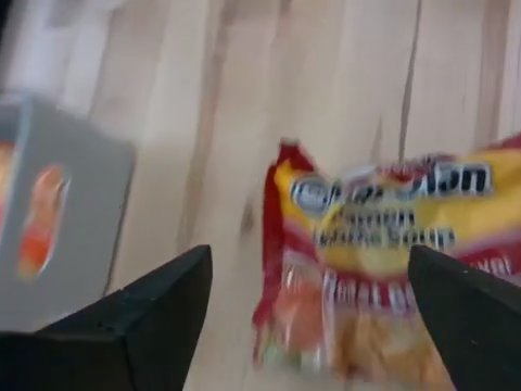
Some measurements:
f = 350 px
**Question:** Which side is the red-and-yellow Maruchan packet at pixel [456, 204] on compared to the grey bin at pixel [14, 303] in the image, right or left?
**Answer:** right

**Question:** In the image, to move the grey bin at pixel [14, 303] to the red-and-yellow Maruchan packet at pixel [456, 204], is the direction down or up?
**Answer:** up

